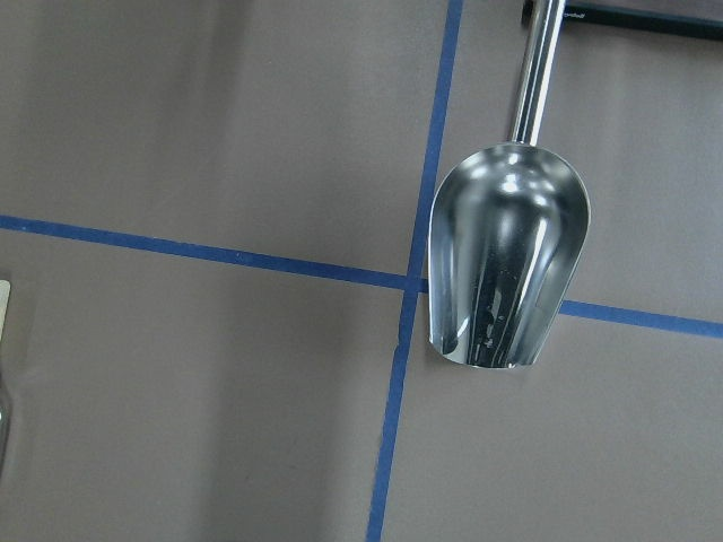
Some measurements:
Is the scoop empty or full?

It's empty.

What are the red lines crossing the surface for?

The lines crossing the surface are blue, not red, and their purpose isn't clear from the photo.

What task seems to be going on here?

It's not certain, but the setup may be about picking up or using the metal scoop.

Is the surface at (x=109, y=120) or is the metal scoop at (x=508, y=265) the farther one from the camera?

The surface at (x=109, y=120).

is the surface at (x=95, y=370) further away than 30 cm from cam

Yes.

